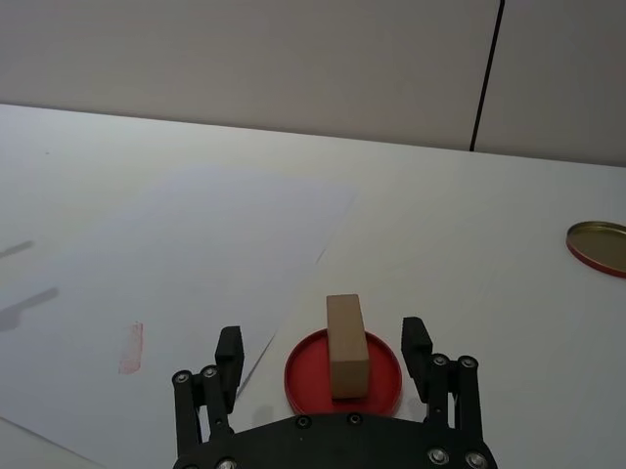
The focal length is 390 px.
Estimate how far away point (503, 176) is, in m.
0.396
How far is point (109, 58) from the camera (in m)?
0.535
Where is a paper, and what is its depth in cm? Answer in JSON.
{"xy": [213, 249], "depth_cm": 31.6}
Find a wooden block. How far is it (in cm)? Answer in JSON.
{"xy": [348, 354], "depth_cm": 19.0}
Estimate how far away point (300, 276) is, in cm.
29.0
